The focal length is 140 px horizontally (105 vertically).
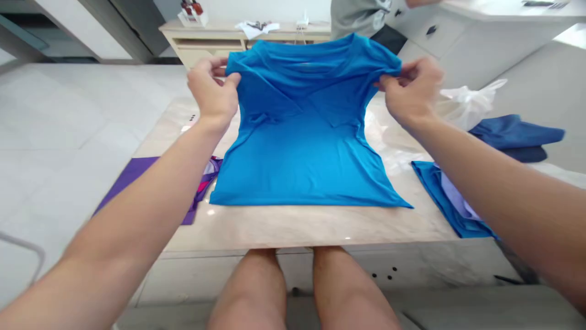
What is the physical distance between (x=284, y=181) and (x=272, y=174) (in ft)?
0.136

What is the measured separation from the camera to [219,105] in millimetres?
220

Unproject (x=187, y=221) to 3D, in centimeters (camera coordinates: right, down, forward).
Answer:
(-23.2, 16.6, 32.0)

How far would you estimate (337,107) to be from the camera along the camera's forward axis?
41.5 cm

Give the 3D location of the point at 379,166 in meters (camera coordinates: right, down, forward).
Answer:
(0.262, 0.004, 0.421)

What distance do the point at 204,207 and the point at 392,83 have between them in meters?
0.516

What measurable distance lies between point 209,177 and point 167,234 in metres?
0.204

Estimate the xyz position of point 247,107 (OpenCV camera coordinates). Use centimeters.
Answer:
(-11.7, -21.0, 38.7)

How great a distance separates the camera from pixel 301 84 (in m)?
0.328

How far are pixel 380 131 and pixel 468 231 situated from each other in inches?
24.10

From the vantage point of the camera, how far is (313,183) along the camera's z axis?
38.3cm

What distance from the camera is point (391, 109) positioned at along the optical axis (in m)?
0.254

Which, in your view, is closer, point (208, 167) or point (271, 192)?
point (271, 192)

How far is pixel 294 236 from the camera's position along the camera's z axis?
31.4cm

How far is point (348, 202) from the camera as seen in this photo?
0.358 m

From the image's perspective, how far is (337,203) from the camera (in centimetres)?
35.8

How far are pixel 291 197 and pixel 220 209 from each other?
0.174m

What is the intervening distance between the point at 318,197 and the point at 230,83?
364 mm

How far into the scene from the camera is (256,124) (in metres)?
0.441

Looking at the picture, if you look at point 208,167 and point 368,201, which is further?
point 208,167
